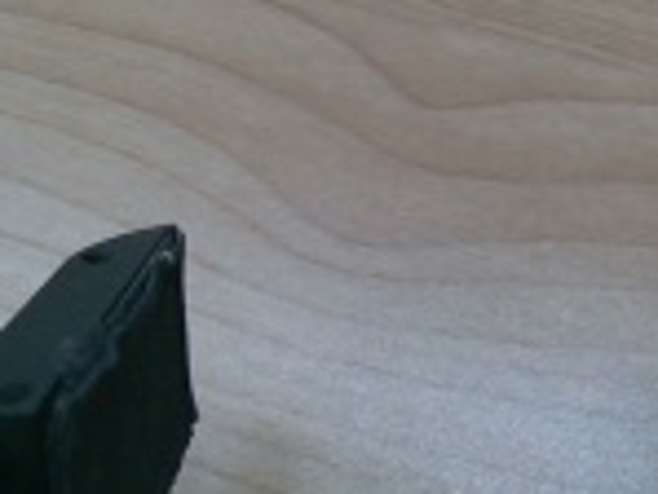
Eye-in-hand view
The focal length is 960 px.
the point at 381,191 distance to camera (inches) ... 5.4
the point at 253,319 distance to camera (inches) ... 5.2
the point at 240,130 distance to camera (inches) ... 5.7
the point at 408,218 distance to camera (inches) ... 5.3
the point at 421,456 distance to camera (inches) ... 4.7
